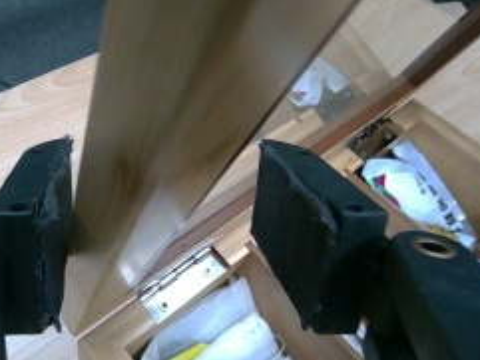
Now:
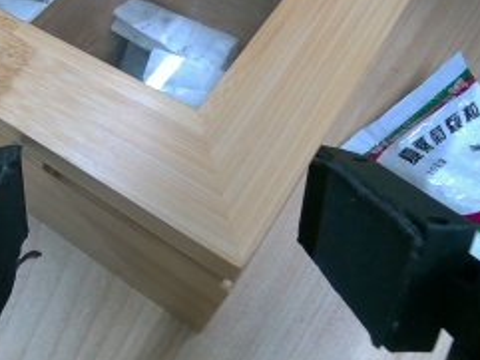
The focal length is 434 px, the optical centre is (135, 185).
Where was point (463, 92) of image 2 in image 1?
out of view
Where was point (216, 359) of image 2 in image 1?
out of view
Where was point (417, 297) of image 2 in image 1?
on the gripper
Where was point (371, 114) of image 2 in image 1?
out of view
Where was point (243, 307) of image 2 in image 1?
out of view
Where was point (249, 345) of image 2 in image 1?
out of view
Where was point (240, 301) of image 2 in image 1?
out of view
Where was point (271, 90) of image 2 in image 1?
out of view
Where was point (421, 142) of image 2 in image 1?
out of view
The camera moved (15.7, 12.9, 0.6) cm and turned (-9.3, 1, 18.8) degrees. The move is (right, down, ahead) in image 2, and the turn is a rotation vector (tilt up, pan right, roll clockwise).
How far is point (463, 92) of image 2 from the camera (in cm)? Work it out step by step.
In image 1: out of view, so can't triangulate
Estimated depth ≈ 17.6 cm
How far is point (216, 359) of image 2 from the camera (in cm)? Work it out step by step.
In image 1: out of view, so can't triangulate
Estimated depth ≈ 15.1 cm
